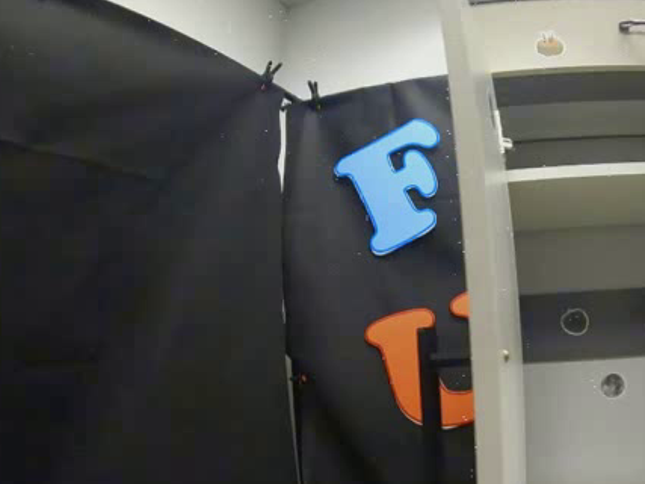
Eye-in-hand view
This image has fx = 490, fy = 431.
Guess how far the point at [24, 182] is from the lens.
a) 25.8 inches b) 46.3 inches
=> a) 25.8 inches
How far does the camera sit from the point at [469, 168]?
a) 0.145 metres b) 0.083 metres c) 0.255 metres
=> c) 0.255 metres
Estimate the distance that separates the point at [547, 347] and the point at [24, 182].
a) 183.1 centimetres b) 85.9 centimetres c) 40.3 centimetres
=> b) 85.9 centimetres
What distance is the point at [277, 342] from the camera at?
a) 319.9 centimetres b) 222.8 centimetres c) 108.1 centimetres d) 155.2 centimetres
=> c) 108.1 centimetres
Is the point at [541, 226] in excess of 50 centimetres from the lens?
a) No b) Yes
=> b) Yes
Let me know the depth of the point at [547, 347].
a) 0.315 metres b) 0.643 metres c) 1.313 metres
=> b) 0.643 metres
